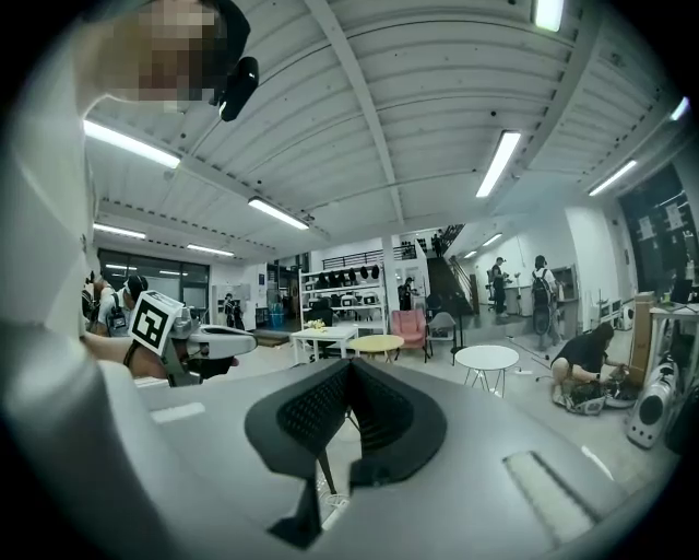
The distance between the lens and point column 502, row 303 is 136 in.
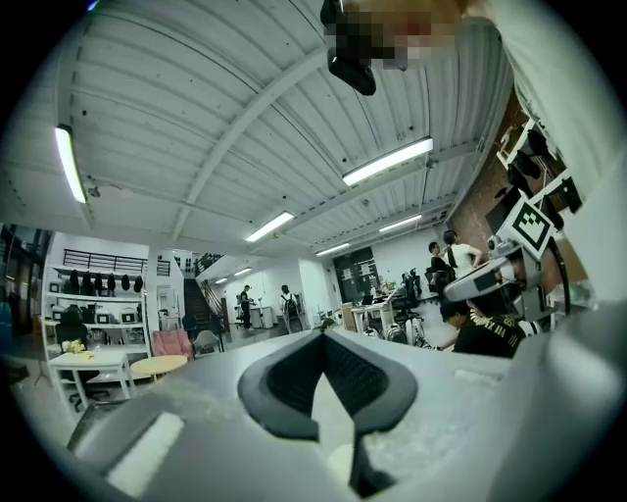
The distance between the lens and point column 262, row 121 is 44 in.
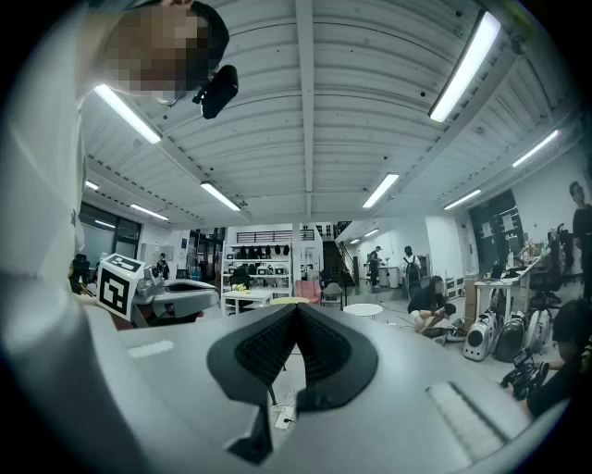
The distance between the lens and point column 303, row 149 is 72 in.
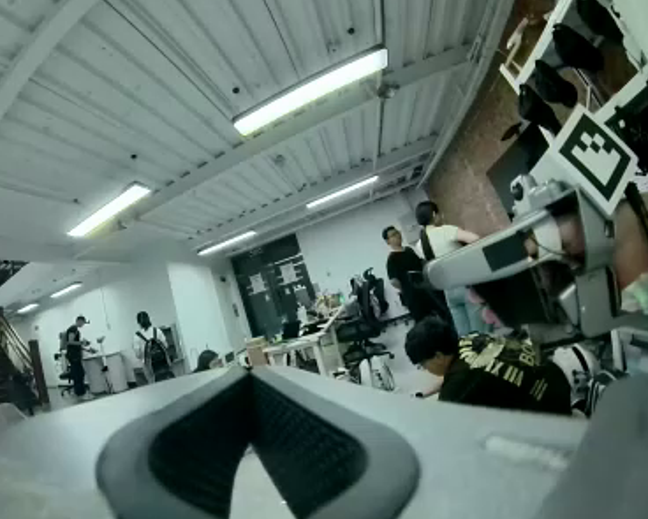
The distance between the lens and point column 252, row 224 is 169 in.
